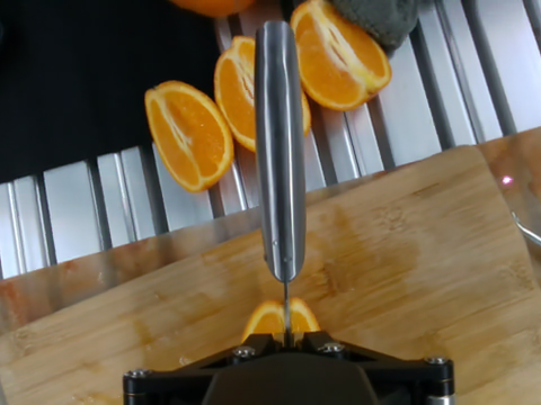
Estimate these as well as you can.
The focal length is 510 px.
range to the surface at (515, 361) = 0.294 meters
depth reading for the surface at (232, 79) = 0.330 meters
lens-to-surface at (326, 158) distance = 0.346 meters
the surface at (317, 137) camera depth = 0.349 meters
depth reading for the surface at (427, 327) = 0.303 meters
